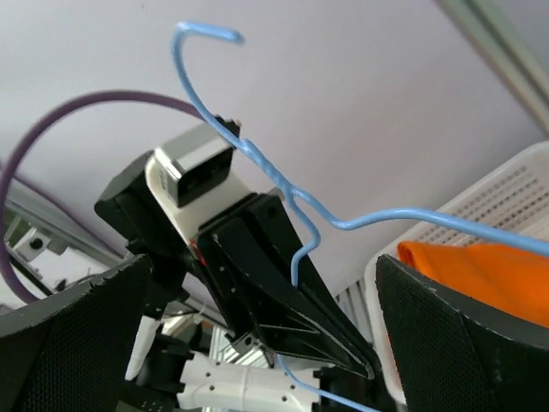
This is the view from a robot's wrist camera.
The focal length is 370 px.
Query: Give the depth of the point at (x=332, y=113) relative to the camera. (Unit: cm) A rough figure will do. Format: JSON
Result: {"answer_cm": 61}
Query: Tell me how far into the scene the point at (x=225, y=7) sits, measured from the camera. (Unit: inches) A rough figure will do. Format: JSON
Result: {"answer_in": 21}
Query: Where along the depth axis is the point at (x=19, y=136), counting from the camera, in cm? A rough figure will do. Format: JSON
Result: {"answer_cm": 64}
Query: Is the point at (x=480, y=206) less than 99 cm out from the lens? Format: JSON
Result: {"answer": true}
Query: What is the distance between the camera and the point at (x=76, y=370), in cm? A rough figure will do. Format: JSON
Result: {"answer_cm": 9}
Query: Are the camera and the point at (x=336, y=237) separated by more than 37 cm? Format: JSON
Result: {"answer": true}
